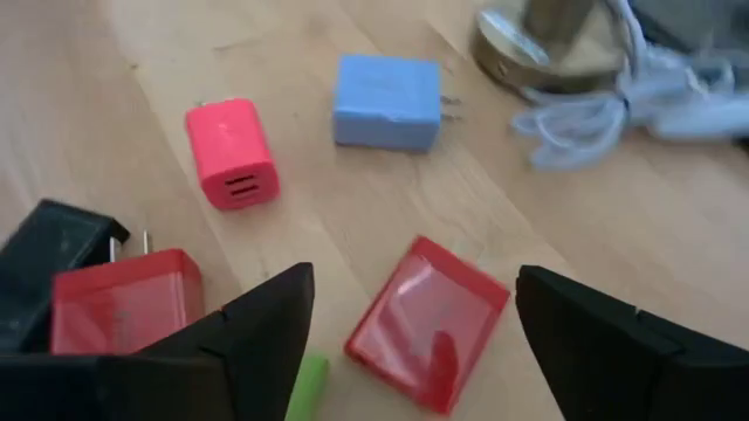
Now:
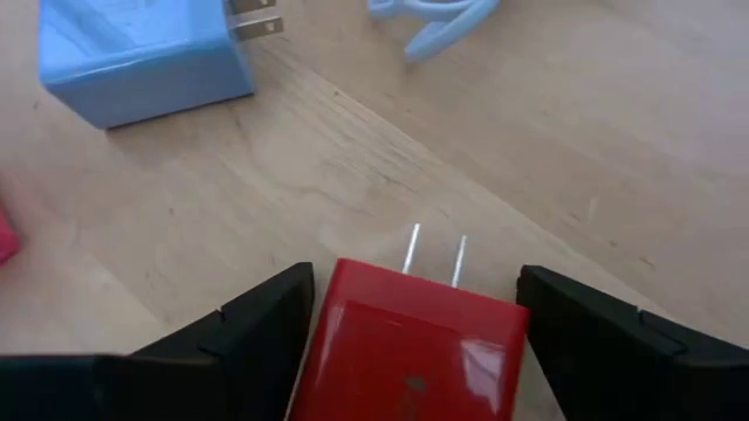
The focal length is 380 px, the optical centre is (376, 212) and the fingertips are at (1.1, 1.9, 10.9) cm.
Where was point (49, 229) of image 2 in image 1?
[290, 188]
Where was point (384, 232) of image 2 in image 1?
[491, 260]
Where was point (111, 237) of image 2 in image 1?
[327, 206]
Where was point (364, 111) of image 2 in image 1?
[492, 185]
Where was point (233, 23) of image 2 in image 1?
[441, 110]
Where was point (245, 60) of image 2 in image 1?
[438, 134]
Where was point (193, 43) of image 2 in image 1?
[426, 118]
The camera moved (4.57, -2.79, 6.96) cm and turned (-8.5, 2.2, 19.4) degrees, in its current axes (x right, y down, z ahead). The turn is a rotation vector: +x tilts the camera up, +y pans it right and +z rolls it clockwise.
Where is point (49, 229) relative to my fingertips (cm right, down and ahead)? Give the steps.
Match in image 1: (290, 188)
Lens distortion: small
With the camera's turn undone = (290, 188) rotated by (8.5, -2.2, -19.4) degrees = (261, 165)
Shift in x = 261 - 49 = 212 px
Pixels from centre = 261 - 376 = -115 px
Depth = (focal length * move right - pixels from centre * move ahead) / shift = (380 * 4.57 - (-115) * 6.96) / 212 = (1736.6 - (-800.4)) / 212 = 2537 / 212 = 12.0 cm
Right of the camera ≈ -10.5 cm
Down from the camera ≈ 0.5 cm
From the fingertips = (right, down, depth) - fingertips = (-10.5, 0.5, 12.0) - (1.1, 1.9, 10.9) = (-11.6, -1.4, 1.1) cm
Between the fingers? no
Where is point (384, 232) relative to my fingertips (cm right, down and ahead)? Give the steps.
Match in image 1: (491, 260)
Lens distortion: small
With the camera's turn undone = (491, 260) rotated by (8.5, -2.2, -19.4) degrees = (475, 166)
Shift in x = 475 - 384 = 91 px
Pixels from centre = 475 - 376 = 99 px
Depth = (focal length * move right - pixels from centre * move ahead) / shift = (380 * 4.57 - 99 * 6.96) / 91 = (1736.6 - 689.04) / 91 = 1047.56 / 91 = 11.5 cm
Right of the camera = (x - centre x) * depth / focal length = (384 - 376) * 11.5 / 380 = 0.2 cm
Down from the camera = (y - centre y) * depth / focal length = (232 - 212) * 11.5 / 380 = 0.6 cm
From the fingertips = (right, down, depth) - fingertips = (0.2, 0.6, 11.5) - (1.1, 1.9, 10.9) = (-0.9, -1.3, 0.6) cm
Between the fingers? maybe
